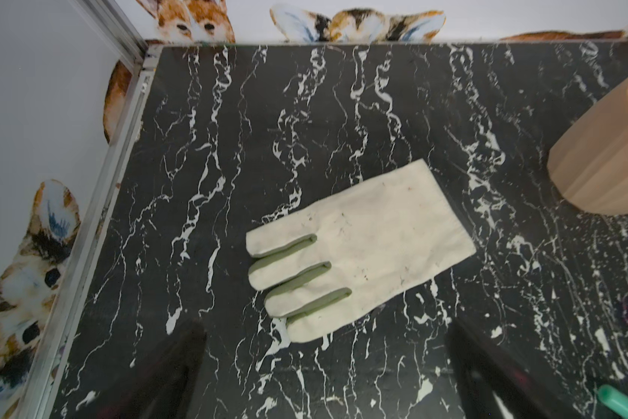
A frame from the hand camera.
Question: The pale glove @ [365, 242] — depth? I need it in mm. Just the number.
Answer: 303

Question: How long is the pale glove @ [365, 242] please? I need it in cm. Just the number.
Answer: 24.2

